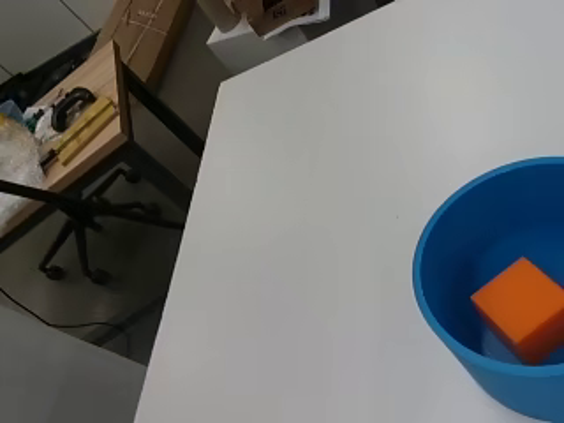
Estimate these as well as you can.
the spot at pixel (145, 182) vs the orange cube seen at (520, 307) closest	orange cube seen at (520, 307)
line length the orange cube seen at (520, 307) to the blue bowl seen at (450, 265) (cm)	7
the blue bowl seen at (450, 265) depth (from camera) (cm)	45
